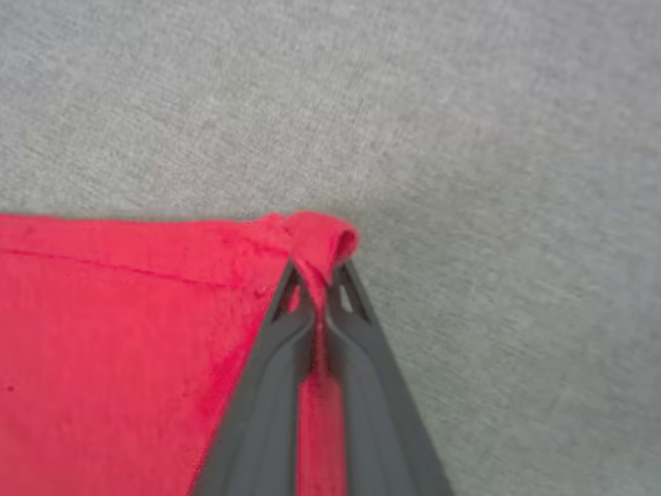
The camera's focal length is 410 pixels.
Give me the range from the camera to the surface at <649, 360>. Answer in inches. Leave out the unit.
5.7

Where along the depth axis is the surface at <144, 468>, counting from the camera? Answer in inches. Leave out the unit.
5.4

Find the depth of the surface at <119, 435>. Answer in inches. Leave out the unit.
5.4

Estimate how far the surface at <526, 252> lies from the surface at <144, 468> in the physical scene. Answer in inches. Leave out the unit.
6.0

Work out how far the surface at <568, 453> is from the camera's viewpoint. Answer in inches. Leave out the unit.
5.7

i need the depth for the surface at <526, 252>
Answer in inches. Leave out the unit.
5.7

